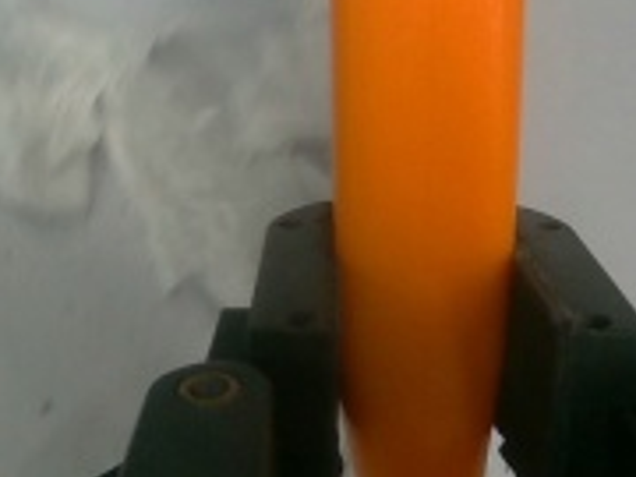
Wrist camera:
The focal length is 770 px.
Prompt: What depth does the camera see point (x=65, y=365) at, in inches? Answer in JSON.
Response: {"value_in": 7.4}

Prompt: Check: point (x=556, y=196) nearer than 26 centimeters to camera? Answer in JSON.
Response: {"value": true}

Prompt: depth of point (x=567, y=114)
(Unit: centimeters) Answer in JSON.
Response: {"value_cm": 18.6}

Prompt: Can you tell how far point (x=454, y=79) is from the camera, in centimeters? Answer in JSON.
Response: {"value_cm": 8.3}

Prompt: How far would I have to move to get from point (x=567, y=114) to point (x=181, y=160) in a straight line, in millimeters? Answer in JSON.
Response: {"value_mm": 95}

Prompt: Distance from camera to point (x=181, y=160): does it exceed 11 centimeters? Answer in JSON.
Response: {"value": true}

